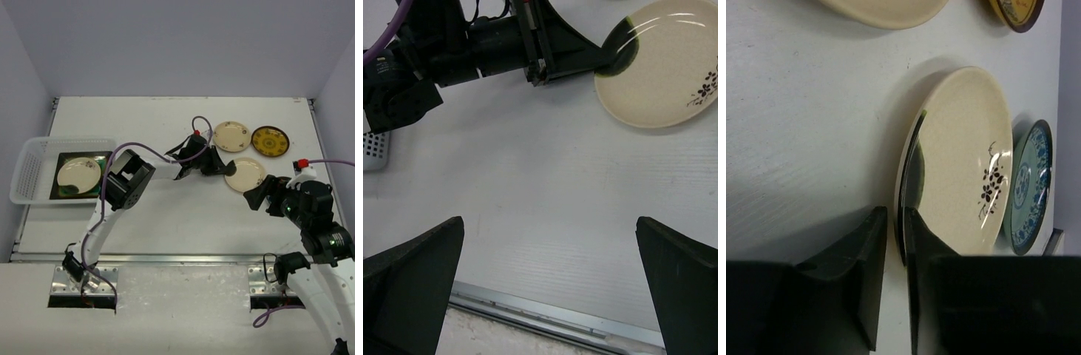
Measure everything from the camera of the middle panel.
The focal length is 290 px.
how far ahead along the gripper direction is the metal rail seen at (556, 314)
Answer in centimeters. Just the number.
3.1
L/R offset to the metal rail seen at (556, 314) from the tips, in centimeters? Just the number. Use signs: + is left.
-0.7
